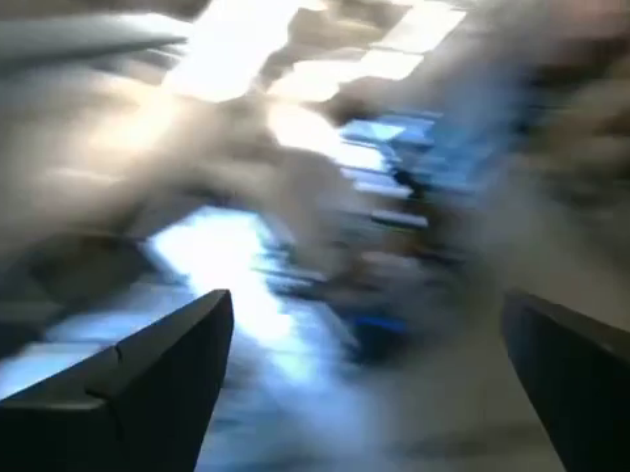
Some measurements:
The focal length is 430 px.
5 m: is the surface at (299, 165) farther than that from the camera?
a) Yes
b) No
b
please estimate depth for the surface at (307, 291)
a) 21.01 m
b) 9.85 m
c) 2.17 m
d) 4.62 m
c
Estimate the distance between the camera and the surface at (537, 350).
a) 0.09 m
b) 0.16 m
a
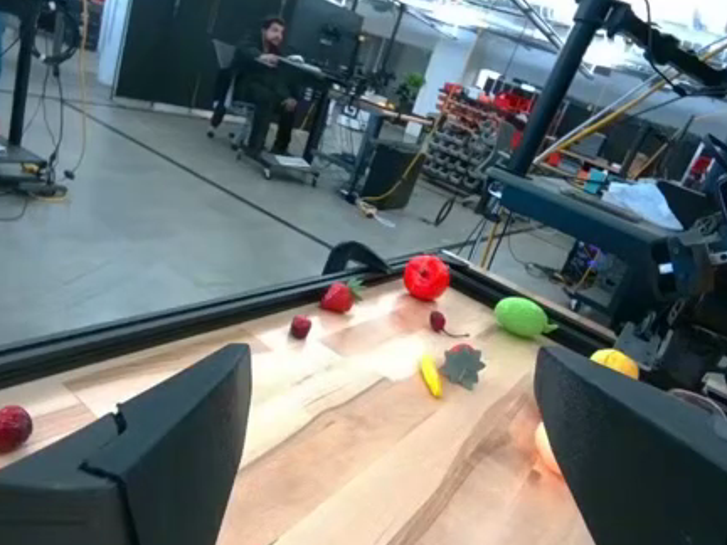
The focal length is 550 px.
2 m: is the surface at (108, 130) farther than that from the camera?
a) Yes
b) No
a
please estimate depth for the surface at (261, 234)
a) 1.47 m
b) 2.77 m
b
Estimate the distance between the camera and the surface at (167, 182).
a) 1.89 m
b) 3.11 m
b
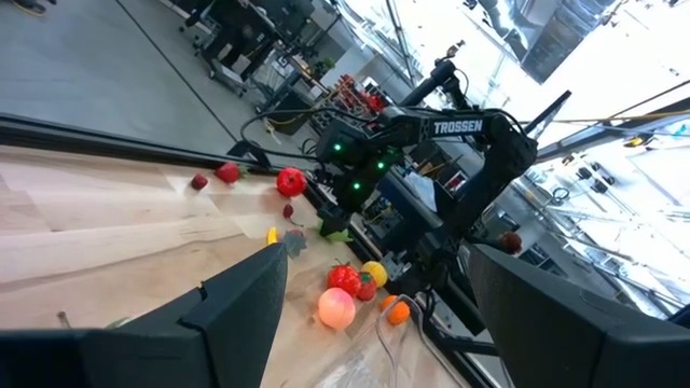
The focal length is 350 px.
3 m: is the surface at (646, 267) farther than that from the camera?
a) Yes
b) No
a
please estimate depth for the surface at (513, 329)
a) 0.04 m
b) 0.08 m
b
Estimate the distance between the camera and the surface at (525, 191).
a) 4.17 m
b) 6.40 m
a
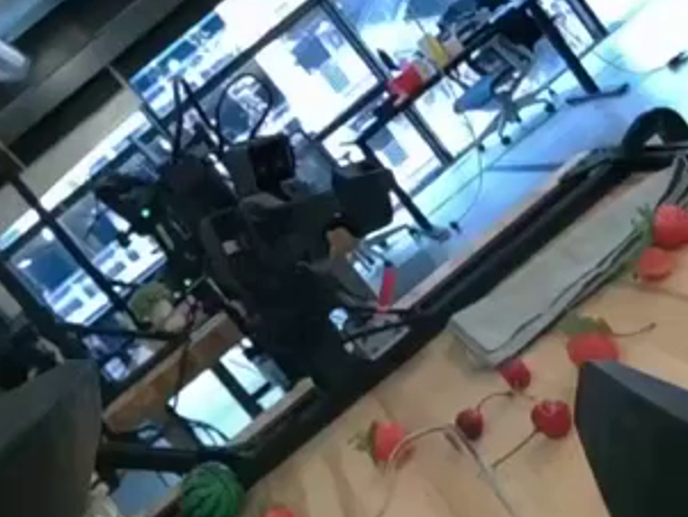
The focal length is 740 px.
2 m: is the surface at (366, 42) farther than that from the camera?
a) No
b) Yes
b
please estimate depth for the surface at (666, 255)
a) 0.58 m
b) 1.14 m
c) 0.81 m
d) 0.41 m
a
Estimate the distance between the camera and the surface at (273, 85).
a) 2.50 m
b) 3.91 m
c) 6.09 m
b
